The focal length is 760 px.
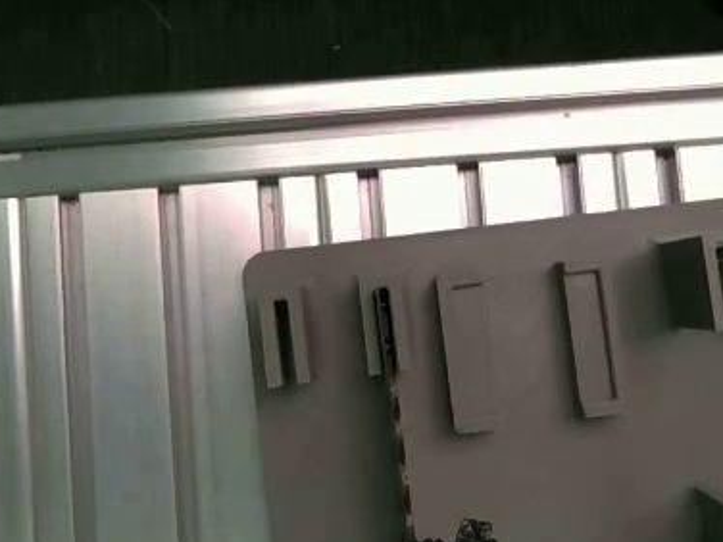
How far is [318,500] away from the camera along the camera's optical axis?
0.957 ft

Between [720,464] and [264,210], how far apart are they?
201mm

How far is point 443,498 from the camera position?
0.290 metres

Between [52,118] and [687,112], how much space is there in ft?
0.832

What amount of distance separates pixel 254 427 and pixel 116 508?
6.1 cm

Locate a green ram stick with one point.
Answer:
[397, 423]

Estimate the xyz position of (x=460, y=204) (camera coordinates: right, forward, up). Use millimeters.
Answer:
(39, 300, 26)

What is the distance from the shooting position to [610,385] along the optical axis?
28.0cm

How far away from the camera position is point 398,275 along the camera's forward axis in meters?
0.292

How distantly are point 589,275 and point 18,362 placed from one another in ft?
0.728

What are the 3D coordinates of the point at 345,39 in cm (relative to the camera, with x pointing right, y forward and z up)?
(-2.4, 114.5, 35.3)

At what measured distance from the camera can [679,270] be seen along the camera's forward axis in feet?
0.904

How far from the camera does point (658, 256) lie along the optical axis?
29.1 centimetres

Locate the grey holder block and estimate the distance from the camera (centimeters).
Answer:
[579,481], 28.9 centimeters

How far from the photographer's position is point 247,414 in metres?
0.297

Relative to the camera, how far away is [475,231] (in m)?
0.292
